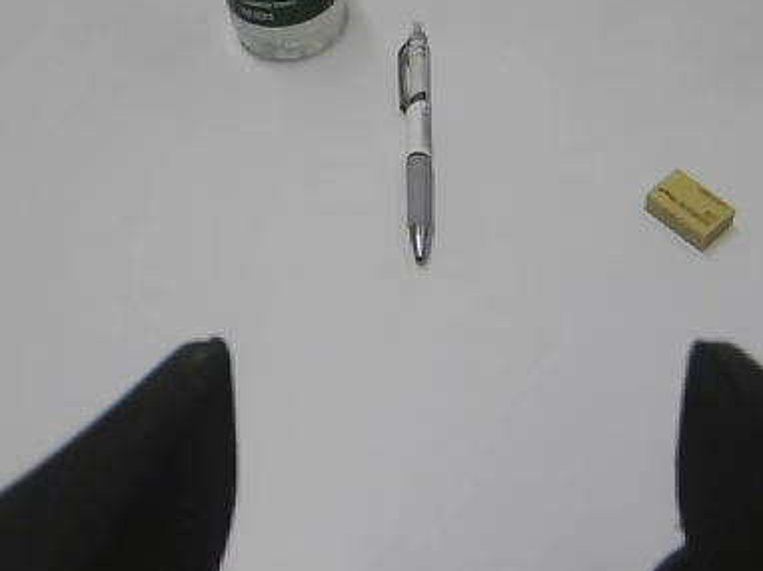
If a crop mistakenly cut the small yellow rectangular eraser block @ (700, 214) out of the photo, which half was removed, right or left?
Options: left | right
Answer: right
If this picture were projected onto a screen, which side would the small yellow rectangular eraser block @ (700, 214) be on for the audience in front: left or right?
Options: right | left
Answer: right
